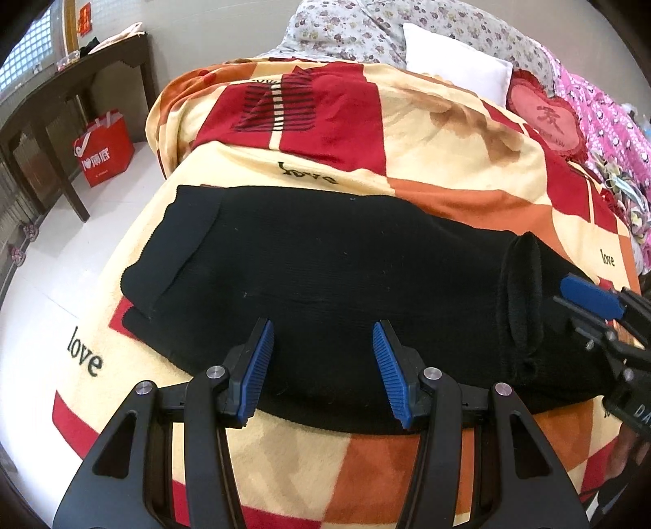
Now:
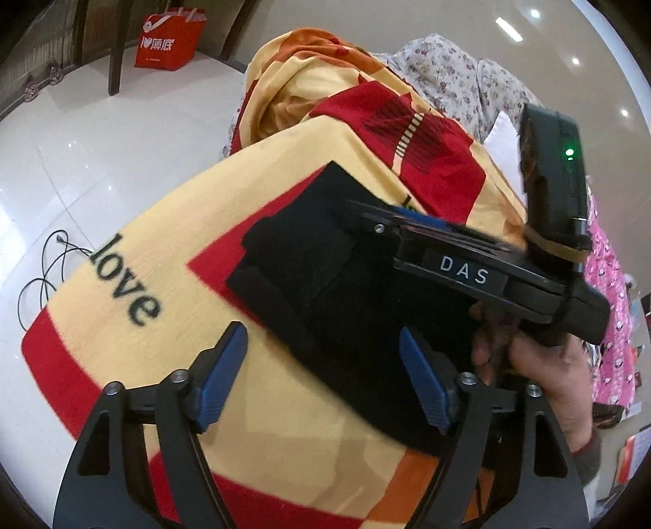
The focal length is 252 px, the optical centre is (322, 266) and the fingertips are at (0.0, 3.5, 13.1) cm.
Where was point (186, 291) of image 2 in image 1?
[112, 343]
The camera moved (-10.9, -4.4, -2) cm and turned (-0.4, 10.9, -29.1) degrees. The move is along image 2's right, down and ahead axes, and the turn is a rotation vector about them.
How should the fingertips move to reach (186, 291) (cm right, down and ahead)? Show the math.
Same point in image 1: (112, 343)
Lens distortion: too large to triangulate
Depth ≈ 11.5 cm
Right of the camera ≈ -6.9 cm
Down from the camera ≈ 1.3 cm
From the fingertips = (right, down, depth) − fingertips = (-6.9, 1.3, 11.5) − (0.0, 3.5, 13.1) = (-6.9, -2.2, -1.6) cm
Between the fingers? no
